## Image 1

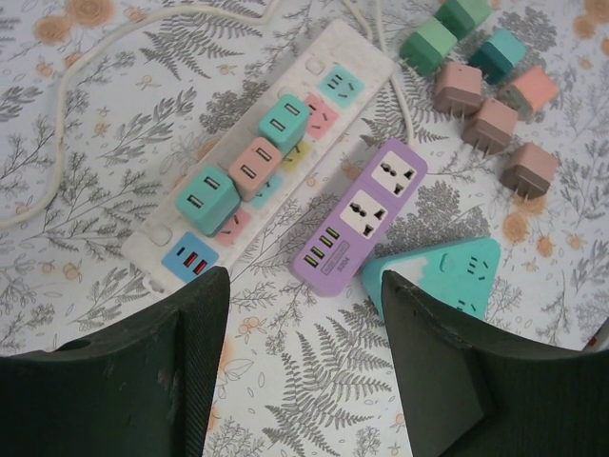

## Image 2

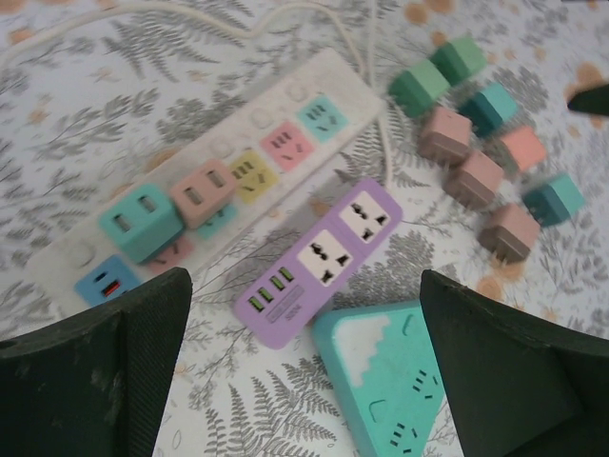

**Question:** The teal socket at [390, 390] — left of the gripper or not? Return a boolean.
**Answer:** false

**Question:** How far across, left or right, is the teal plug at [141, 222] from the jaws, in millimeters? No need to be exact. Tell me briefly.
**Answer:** Looks like 96mm left.

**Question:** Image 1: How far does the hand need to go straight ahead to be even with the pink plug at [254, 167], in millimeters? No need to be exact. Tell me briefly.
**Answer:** 132mm more.

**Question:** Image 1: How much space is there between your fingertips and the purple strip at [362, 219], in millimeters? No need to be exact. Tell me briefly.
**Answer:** Approximately 192mm.

